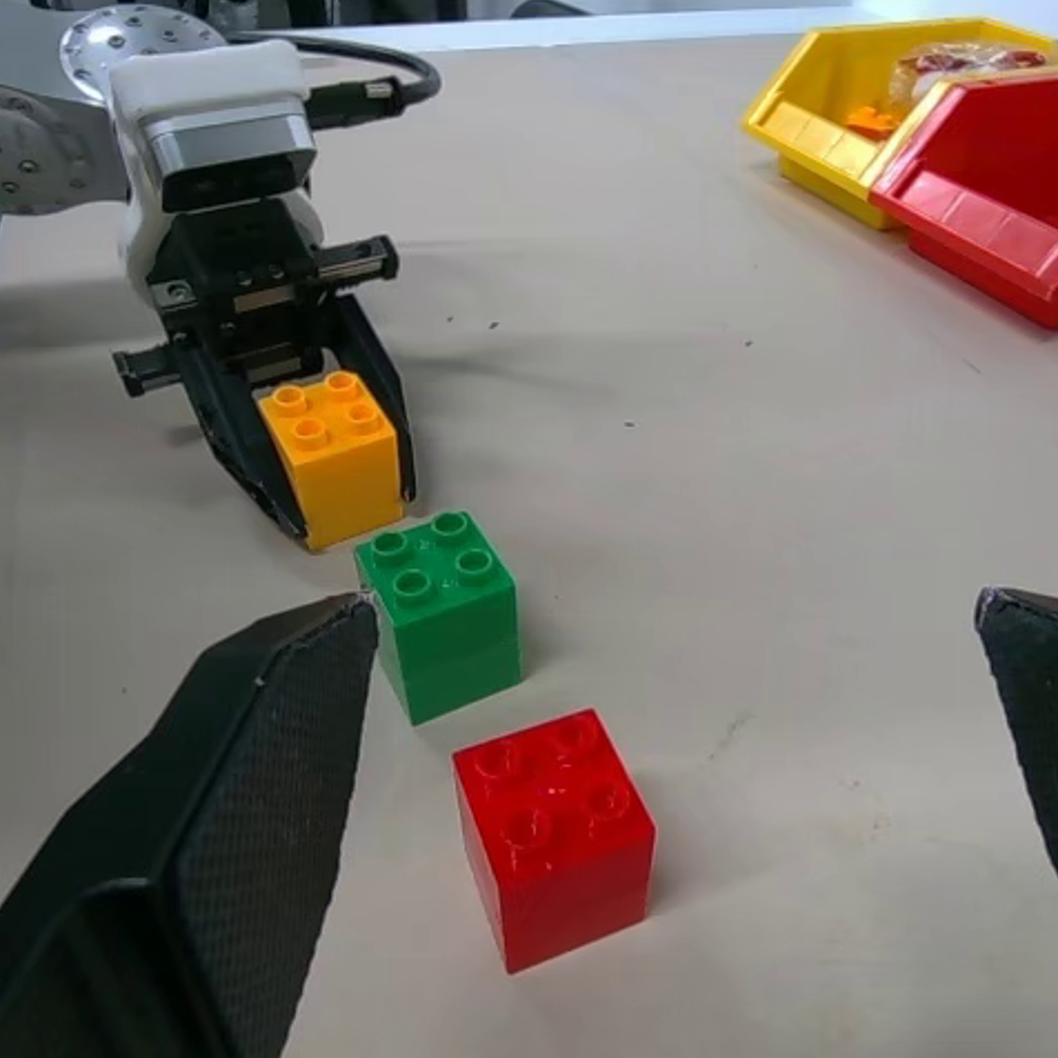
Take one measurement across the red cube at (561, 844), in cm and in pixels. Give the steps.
True span ≈ 4.5 cm
Endpoints: (524, 730), (594, 941)
Span in pixels = √((594 - 524)² + (941 - 730)²) = 222 px
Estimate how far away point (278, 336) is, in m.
0.280
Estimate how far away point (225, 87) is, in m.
0.221
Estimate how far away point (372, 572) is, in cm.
20.7
